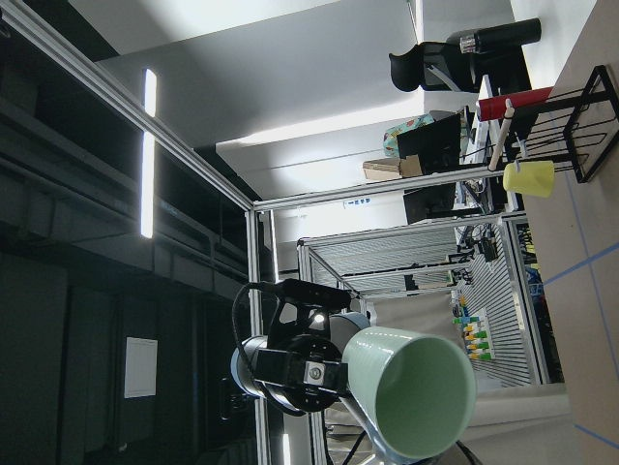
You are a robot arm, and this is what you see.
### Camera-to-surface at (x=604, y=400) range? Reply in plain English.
Maybe 1011 millimeters.

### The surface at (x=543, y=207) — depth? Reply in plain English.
Looks like 1250 millimeters.

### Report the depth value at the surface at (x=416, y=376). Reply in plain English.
368 millimeters or so.

